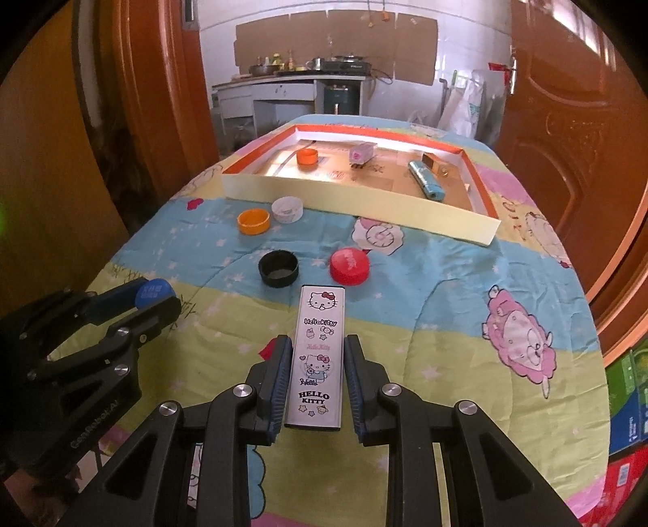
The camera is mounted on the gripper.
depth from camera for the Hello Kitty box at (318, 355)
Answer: 0.114 m.
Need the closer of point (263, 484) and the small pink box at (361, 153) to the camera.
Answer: Point (263, 484) is nearer.
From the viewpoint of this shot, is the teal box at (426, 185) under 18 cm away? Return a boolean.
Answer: False
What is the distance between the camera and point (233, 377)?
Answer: Maybe 0.135 m.
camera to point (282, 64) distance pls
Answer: Somewhere near 1.551 m.
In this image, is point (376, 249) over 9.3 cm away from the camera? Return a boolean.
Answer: True
